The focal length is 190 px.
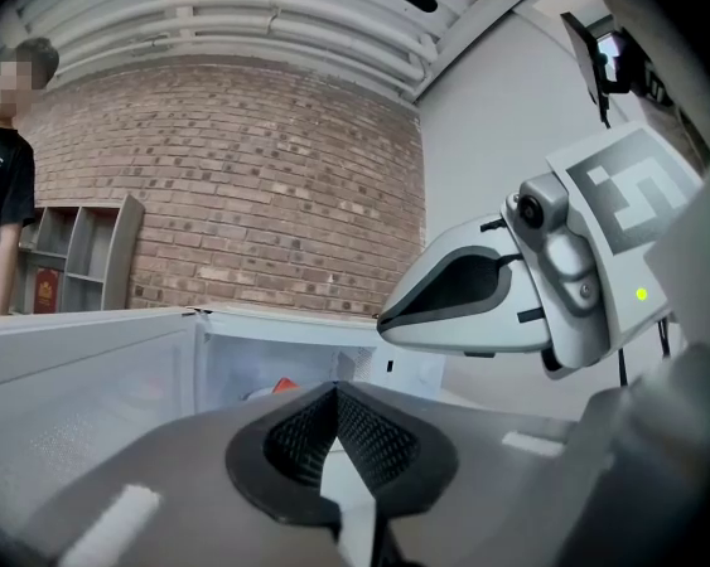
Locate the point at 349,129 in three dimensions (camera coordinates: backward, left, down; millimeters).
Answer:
(-922, 14, -880)

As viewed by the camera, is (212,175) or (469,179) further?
(469,179)

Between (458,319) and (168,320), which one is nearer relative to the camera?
(458,319)

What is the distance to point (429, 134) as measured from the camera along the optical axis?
43.41 inches

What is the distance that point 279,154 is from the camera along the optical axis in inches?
29.53

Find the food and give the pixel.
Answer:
[281,384]

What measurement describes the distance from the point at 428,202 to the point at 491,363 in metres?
0.918

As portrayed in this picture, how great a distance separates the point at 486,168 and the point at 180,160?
1394mm

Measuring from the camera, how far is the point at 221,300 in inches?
24.49

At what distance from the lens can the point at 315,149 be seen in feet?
2.714

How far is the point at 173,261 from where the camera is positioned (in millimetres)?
550

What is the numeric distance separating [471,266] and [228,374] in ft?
1.806

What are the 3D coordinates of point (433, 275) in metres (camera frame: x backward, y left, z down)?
(-0.125, -0.053, -0.006)

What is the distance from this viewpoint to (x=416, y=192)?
1074 millimetres

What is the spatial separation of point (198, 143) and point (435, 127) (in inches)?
54.71

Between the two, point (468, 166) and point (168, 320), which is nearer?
point (168, 320)

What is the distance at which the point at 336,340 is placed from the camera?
0.938 feet

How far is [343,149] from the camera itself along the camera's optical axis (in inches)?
35.11
